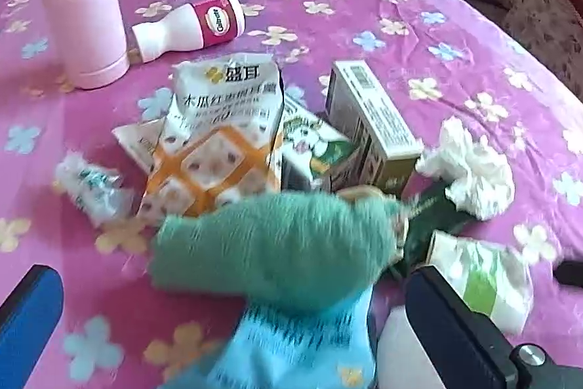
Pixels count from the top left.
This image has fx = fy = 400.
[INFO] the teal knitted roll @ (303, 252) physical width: 5 centimeters.
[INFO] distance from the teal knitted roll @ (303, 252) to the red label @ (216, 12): 28 centimeters.
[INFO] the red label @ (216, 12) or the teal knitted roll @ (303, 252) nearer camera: The teal knitted roll.
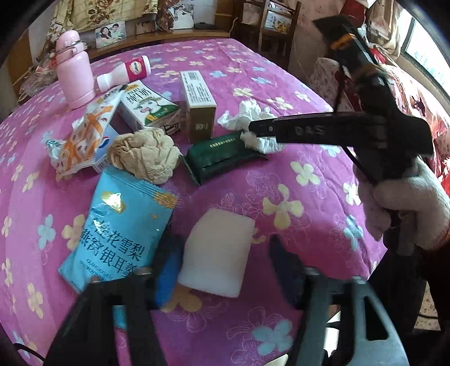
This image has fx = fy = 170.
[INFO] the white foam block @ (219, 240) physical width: 4 centimeters.
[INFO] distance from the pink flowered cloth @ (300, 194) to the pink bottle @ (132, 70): 35 centimeters.
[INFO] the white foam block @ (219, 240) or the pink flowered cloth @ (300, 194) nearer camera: The white foam block.
